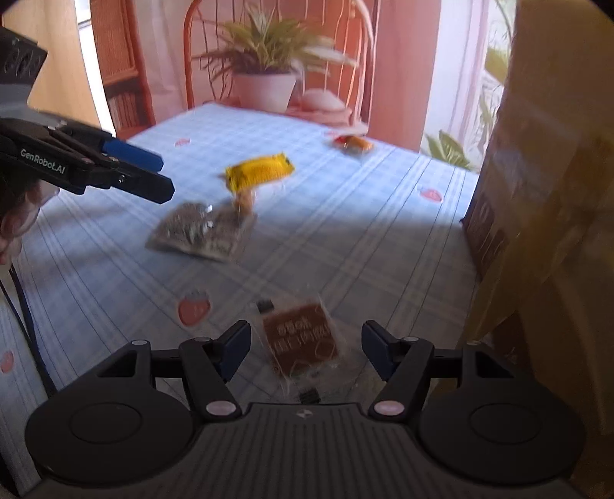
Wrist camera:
distance from camera to the silver packet at (202, 232) (inches) = 8.8
the box wall at (545, 192) distance to camera (inches) = 4.0
distance camera to the yellow packet at (259, 173) (inches) = 11.0
depth to the potted plant at (265, 83) (inches) = 19.1
pixel (228, 224) → the potted plant at (265, 83) length (inches) = 15.7
estimated depth of pixel (372, 375) (inches) = 5.7
